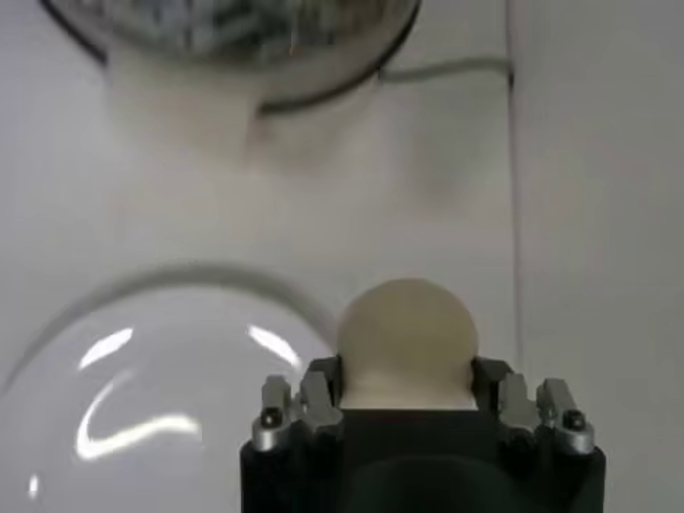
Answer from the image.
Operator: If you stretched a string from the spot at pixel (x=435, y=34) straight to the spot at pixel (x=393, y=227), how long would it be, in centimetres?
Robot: 23.4 centimetres
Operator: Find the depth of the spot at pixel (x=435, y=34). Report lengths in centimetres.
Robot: 51.4 centimetres
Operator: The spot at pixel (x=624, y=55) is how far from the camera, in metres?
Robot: 0.551 metres
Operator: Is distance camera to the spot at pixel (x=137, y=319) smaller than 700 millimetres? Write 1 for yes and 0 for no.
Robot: 1
